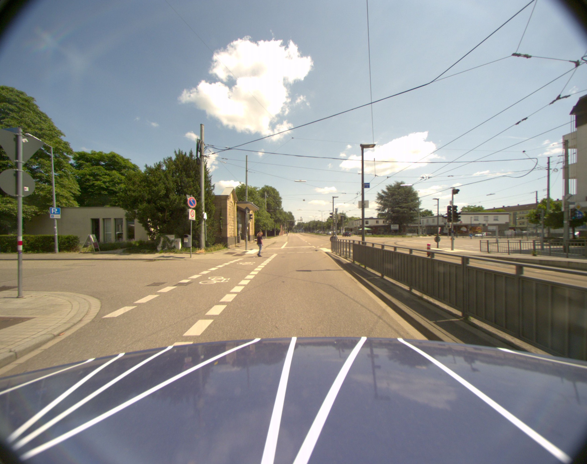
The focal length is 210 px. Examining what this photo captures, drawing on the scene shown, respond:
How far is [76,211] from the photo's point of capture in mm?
17850

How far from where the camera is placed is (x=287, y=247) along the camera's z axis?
21.9 m

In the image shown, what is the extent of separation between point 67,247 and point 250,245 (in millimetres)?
14219

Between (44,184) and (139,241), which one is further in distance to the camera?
(44,184)

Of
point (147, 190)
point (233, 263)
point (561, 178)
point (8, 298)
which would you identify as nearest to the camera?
point (8, 298)

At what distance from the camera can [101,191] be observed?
24728 millimetres

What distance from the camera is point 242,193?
33062mm

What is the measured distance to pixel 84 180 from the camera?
83.8ft

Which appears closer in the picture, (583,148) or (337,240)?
(337,240)

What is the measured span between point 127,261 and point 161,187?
181 inches

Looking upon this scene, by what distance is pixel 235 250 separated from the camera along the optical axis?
17.4m

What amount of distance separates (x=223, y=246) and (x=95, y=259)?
25.0 feet

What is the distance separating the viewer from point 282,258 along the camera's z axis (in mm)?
12572

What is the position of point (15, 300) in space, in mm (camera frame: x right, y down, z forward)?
(-6464, 1540, 4780)

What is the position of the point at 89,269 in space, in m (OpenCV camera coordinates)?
(-8.67, 1.46, 8.72)

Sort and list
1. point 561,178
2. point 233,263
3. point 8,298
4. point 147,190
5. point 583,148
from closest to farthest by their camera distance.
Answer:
point 8,298 → point 233,263 → point 147,190 → point 583,148 → point 561,178

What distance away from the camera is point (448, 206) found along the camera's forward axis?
55.4ft

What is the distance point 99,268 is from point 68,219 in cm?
1451

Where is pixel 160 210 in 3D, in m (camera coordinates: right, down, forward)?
(-9.15, -1.63, 14.04)

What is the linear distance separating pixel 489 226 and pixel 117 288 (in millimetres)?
70818

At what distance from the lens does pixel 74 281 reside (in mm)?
6598

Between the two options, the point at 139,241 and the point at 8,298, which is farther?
the point at 139,241

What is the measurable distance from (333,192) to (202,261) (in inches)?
487
